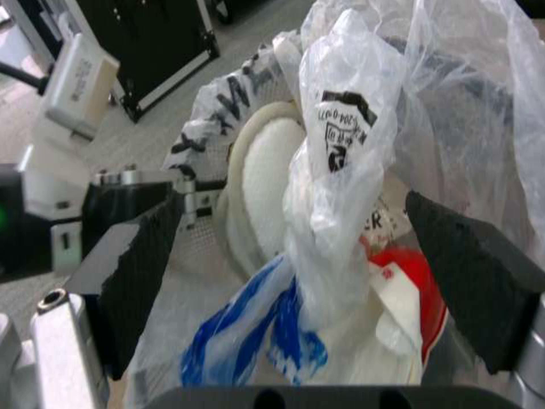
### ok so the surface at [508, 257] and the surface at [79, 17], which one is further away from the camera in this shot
The surface at [79, 17]

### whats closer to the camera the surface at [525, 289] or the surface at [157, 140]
The surface at [525, 289]

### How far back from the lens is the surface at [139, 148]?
1016 millimetres

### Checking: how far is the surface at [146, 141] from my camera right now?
1027 millimetres

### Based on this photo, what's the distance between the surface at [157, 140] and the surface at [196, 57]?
364 millimetres

